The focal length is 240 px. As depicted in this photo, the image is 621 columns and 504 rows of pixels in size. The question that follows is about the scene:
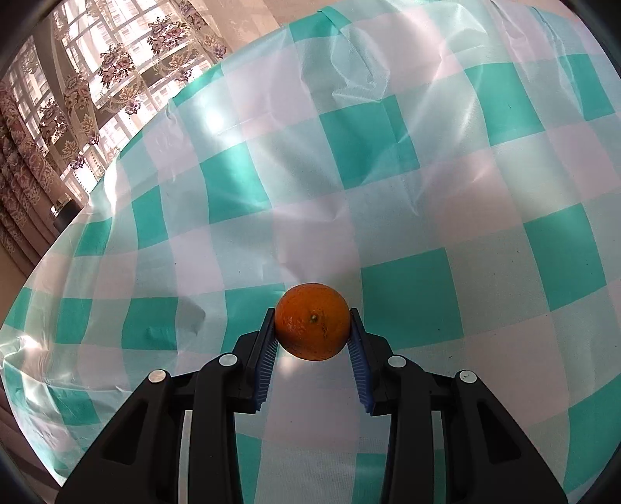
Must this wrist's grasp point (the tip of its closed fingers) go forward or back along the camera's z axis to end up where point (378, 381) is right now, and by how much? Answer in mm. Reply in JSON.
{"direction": "back", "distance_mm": 57}

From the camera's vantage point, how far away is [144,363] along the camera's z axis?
16.6 cm

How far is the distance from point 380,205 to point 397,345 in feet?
0.298

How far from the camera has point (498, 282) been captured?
0.104 meters

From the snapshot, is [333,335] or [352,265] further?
[352,265]

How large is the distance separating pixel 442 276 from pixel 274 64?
6.74 inches

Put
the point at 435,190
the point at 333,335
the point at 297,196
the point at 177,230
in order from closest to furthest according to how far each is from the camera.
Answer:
1. the point at 333,335
2. the point at 435,190
3. the point at 297,196
4. the point at 177,230

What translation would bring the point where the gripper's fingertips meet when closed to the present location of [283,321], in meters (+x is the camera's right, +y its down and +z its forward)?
(-0.014, -0.007, -0.021)

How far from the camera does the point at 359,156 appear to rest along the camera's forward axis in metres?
0.148

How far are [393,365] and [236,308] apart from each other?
141 mm

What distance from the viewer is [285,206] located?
17.2 centimetres

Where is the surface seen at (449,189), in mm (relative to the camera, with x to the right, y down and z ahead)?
(89, -44, 133)

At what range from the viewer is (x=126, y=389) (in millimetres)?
156

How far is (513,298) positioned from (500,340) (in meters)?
0.025

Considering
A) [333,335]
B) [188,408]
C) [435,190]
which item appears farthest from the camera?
[435,190]

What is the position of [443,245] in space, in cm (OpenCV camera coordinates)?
(8.1, -0.7, 13.1)

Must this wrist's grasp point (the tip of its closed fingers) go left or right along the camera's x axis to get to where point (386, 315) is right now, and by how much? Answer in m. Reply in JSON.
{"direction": "right", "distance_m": 0.042}

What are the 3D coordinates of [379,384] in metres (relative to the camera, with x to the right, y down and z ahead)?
(0.023, 0.044, 0.072)

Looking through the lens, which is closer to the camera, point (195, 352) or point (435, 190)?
point (435, 190)

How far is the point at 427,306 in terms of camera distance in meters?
0.121

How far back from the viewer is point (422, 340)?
0.368ft

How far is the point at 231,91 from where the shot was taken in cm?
13.4

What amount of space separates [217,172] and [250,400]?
164 mm

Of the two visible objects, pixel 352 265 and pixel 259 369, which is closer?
pixel 259 369

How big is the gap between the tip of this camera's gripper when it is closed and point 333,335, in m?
0.027

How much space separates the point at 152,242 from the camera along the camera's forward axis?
0.677 feet

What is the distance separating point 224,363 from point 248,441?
8.3 cm
